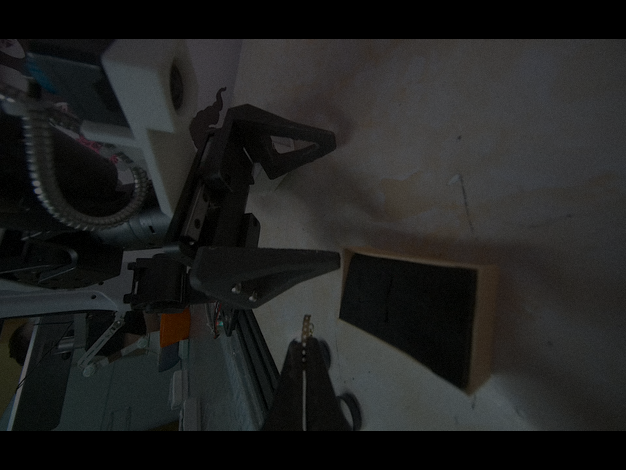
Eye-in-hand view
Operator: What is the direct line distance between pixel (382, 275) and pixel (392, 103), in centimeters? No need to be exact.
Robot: 12 centimeters
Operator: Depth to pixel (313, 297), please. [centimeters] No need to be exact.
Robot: 22 centimeters
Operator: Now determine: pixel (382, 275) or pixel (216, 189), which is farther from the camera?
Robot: pixel (216, 189)
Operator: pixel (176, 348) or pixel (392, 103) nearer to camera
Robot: pixel (392, 103)
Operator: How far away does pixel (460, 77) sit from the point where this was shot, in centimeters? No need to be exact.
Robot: 12 centimeters
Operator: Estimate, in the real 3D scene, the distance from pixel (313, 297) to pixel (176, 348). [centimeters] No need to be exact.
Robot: 79 centimeters
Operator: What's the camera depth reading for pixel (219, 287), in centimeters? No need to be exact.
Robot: 12 centimeters
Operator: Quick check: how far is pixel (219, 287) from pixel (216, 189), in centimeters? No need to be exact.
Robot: 7 centimeters
